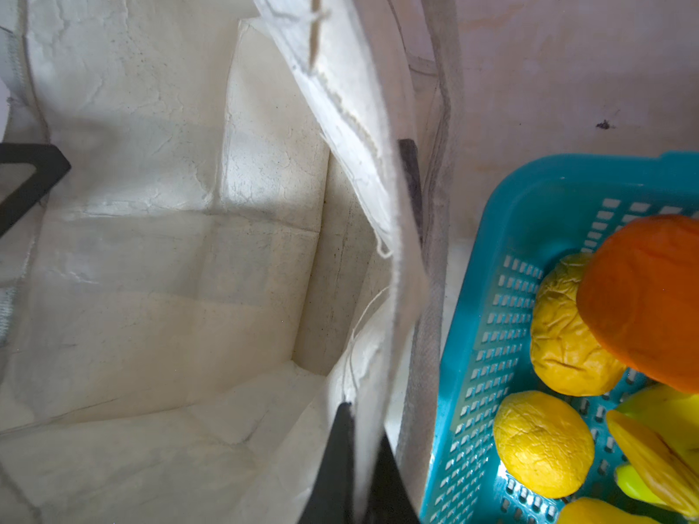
What is the depth value of pixel (590, 237)? Tell me briefly.
Answer:
17.5 cm from the camera.
How far is pixel (590, 237) to pixel (681, 212)? Tell me briefly.
Answer:
Looks like 4.8 cm.
Looking from the camera, how much further away is pixel (651, 110) than pixel (681, 212)? Tell me briefly.
Answer:
Close to 6.9 cm.
Depth of pixel (8, 169) from the viewer? Tell me briefly.
Answer:
Looks like 16.6 cm.
What's the camera depth reading for pixel (103, 215)? Answer in a sentence.
Answer:
Its depth is about 20.9 cm.
